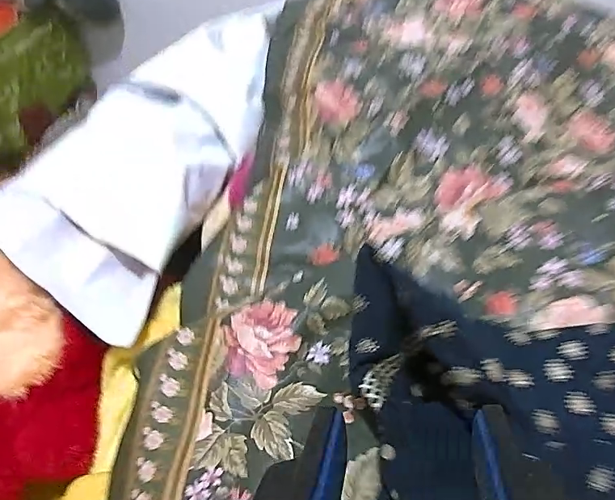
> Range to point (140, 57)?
About 1430 mm
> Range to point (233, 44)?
About 563 mm
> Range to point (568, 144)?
About 430 mm
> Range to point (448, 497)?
About 207 mm
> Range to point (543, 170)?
About 408 mm
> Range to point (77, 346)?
About 358 mm
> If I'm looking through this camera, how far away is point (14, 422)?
About 312 mm
